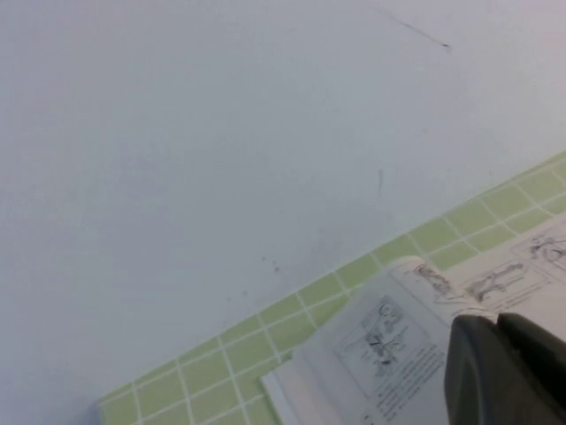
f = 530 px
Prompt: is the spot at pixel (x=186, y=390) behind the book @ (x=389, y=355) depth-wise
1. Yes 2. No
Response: 1

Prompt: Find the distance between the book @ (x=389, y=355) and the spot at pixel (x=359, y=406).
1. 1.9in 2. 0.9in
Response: 1

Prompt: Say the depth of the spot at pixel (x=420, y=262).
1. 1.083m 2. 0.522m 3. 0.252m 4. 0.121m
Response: 2

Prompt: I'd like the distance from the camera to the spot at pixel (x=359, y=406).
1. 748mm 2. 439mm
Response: 2

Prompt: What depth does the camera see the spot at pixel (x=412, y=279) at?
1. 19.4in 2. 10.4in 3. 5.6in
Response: 1

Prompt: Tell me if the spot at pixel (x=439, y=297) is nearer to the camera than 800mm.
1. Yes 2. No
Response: 1

